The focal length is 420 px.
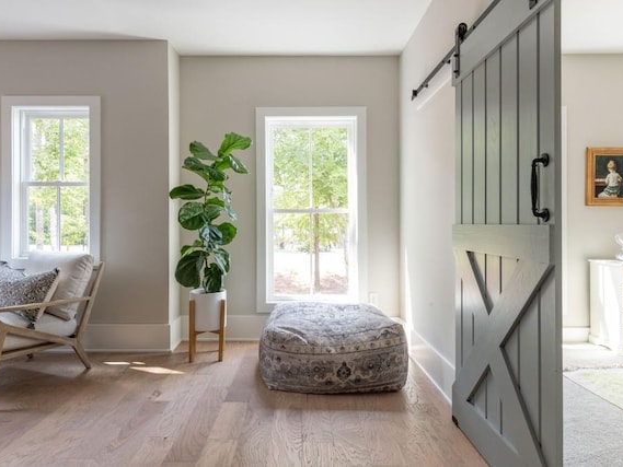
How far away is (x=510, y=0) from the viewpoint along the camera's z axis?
1717 mm

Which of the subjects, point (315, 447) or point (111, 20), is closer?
point (315, 447)

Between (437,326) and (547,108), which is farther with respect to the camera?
(437,326)

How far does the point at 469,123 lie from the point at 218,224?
2415 mm

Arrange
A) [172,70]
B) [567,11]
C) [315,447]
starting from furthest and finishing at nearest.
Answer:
[172,70] > [567,11] > [315,447]

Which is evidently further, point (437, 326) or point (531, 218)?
point (437, 326)

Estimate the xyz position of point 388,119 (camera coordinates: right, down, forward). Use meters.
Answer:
(0.73, -1.09, 4.00)

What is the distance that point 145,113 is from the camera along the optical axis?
3633 mm

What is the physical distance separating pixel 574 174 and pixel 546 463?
124 inches

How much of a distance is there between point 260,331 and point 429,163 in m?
2.20

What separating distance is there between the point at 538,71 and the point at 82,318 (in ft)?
10.7

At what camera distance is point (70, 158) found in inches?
147

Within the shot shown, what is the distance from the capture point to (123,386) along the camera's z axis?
2.80m

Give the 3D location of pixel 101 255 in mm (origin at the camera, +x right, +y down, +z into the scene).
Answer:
(-1837, 191, 3600)

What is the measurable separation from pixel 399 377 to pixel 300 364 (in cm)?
65

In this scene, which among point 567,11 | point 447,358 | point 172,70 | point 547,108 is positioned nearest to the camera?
point 547,108

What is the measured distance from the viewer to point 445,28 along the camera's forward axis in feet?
8.90

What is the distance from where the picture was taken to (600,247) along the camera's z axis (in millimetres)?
3845

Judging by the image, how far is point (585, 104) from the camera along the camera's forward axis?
3.85 m

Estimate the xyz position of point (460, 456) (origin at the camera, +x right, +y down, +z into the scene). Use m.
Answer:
(0.69, 1.04, 1.95)

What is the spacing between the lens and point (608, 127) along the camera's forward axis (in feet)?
12.6

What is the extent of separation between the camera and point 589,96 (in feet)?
12.6

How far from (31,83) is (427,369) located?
4079 mm
